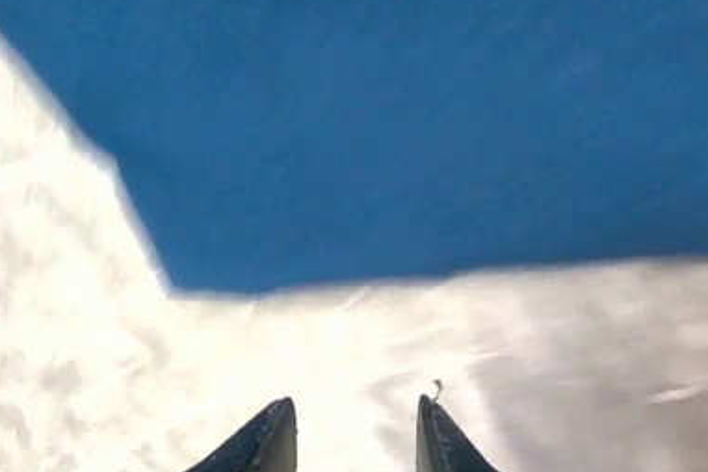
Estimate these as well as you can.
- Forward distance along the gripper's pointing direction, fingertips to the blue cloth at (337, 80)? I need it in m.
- about 0.083 meters
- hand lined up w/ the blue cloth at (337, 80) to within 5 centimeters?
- yep
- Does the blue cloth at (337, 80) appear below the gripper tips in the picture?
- nope
